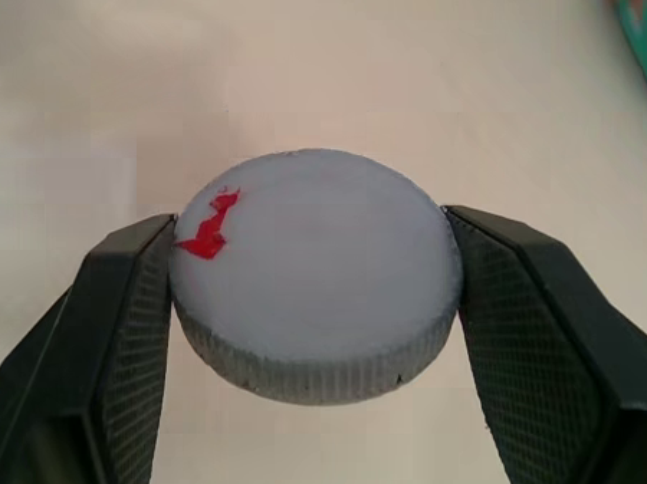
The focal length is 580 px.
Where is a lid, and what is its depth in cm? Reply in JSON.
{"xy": [312, 276], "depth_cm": 8.7}
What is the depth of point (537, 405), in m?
0.068
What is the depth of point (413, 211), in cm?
9.6
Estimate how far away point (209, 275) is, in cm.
8.9
